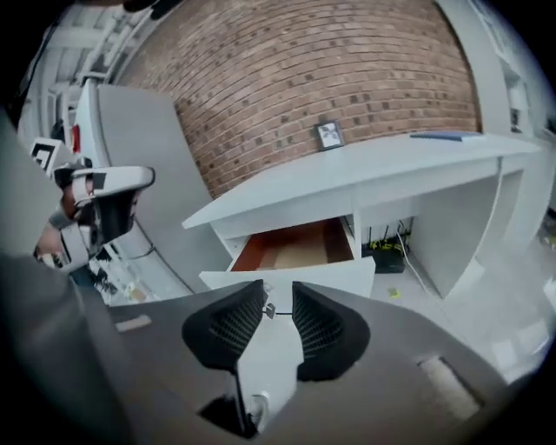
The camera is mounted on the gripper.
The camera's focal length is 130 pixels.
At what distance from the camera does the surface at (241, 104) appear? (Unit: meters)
0.575 meters.
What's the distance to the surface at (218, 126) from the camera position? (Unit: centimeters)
64.9 centimeters.
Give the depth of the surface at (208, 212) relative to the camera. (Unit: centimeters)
25.2 centimeters.
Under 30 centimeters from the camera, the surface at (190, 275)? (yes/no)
No.
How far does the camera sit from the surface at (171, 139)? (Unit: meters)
0.549 meters.
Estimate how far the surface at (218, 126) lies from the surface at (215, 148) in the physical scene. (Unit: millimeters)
133 millimeters.
